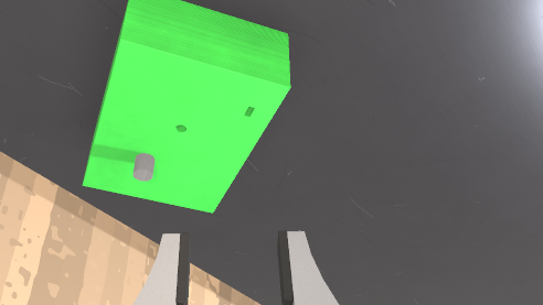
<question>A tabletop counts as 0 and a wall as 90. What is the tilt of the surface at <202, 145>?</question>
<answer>0 degrees</answer>
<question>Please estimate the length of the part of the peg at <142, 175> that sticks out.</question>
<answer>16mm</answer>
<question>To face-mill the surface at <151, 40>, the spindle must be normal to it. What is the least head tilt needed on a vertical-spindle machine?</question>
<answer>90 degrees</answer>
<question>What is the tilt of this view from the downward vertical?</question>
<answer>51 degrees</answer>
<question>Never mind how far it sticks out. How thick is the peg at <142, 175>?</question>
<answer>15mm</answer>
